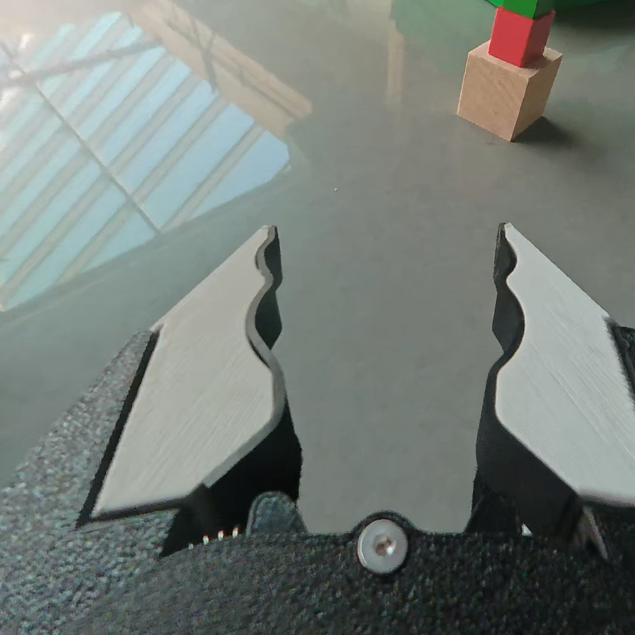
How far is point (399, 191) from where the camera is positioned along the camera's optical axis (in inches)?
10.86

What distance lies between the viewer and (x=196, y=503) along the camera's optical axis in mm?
68

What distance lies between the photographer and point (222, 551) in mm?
58

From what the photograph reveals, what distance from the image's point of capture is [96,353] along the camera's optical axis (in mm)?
233

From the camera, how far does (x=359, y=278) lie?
0.789 ft

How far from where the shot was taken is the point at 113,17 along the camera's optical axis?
43.5 centimetres

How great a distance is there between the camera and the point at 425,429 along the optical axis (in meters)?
0.193

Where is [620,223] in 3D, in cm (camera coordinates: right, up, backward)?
(19.8, 6.1, -24.2)

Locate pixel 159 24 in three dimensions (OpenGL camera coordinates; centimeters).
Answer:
(-14.5, 28.5, -42.3)

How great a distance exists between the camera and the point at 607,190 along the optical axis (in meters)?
0.259

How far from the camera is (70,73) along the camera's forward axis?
38.0 cm

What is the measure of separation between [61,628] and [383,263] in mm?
209

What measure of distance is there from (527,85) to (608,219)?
0.106m

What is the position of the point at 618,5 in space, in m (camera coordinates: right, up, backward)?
(0.353, 0.367, -0.411)
